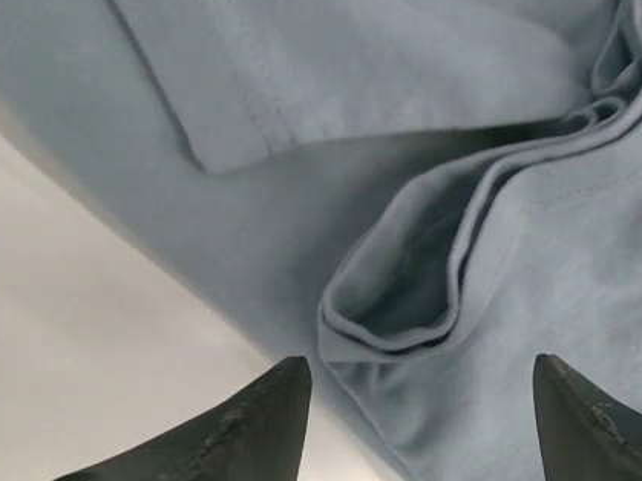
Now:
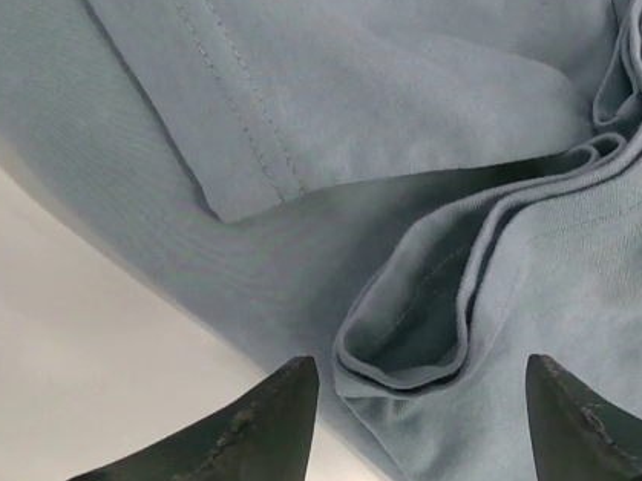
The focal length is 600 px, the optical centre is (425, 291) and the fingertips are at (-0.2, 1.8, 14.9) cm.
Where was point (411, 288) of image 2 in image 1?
[401, 251]
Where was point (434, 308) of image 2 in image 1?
[423, 275]
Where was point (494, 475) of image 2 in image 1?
[478, 450]
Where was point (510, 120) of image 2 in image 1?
[509, 80]
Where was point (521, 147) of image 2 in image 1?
[519, 109]
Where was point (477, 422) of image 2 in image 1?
[463, 394]
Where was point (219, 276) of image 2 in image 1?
[202, 230]
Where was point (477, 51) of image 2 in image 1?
[476, 11]
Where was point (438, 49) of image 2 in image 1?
[438, 5]
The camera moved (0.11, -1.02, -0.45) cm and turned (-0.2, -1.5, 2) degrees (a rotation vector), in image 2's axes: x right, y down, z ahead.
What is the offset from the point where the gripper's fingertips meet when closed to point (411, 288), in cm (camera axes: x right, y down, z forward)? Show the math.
In image 1: (401, 251)
Lens distortion: small
Corrected for the turn = (401, 251) rotated by (0.2, 1.5, -2) degrees = (415, 250)
Parallax in y = 250 − 288 = -38 px
Pixels from centre = 250 − 291 = -41 px
Depth = (focal length × move down − pixels from centre × move ahead) / parallax = (600 × (-1.02) − (-41) × (-0.45)) / (-38) = (-612 − 18.45) / (-38) = -630.45 / (-38) = 16.6 cm
Right of the camera = (x − centre x) × depth / focal length = (411 − 425) × 16.6 / 600 = -0.4 cm
Down from the camera = (y − centre y) × depth / focal length = (288 − 291) × 16.6 / 600 = -0.1 cm
From the fingertips = (right, down, depth) − fingertips = (-0.4, -0.1, 16.6) − (-0.2, 1.8, 14.9) = (-0.2, -1.9, 1.7) cm
Between the fingers? no
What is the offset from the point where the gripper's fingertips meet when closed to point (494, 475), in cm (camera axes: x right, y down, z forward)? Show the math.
In image 1: (478, 450)
Lens distortion: small
Corrected for the turn = (478, 450) rotated by (0.2, 1.5, -2) degrees = (499, 446)
Parallax in y = 446 − 475 = -29 px
Pixels from centre = 446 − 291 = 155 px
Depth = (focal length × move down − pixels from centre × move ahead) / parallax = (600 × (-1.02) − 155 × (-0.45)) / (-29) = (-612 − (-69.75)) / (-29) = -542.25 / (-29) = 18.7 cm
Right of the camera = (x − centre x) × depth / focal length = (494 − 425) × 18.7 / 600 = 2.2 cm
Down from the camera = (y − centre y) × depth / focal length = (475 − 291) × 18.7 / 600 = 5.7 cm
From the fingertips = (right, down, depth) − fingertips = (2.2, 5.7, 18.7) − (-0.2, 1.8, 14.9) = (2.4, 3.9, 3.8) cm
Between the fingers? no
